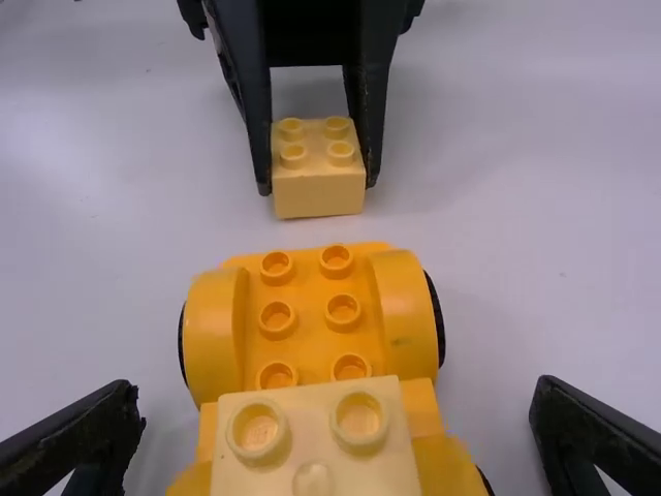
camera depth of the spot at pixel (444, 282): 13.0 cm.
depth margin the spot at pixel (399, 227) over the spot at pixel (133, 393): 5.2 cm.
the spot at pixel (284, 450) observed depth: 6.4 cm.
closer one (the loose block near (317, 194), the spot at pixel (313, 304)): The spot at pixel (313, 304).
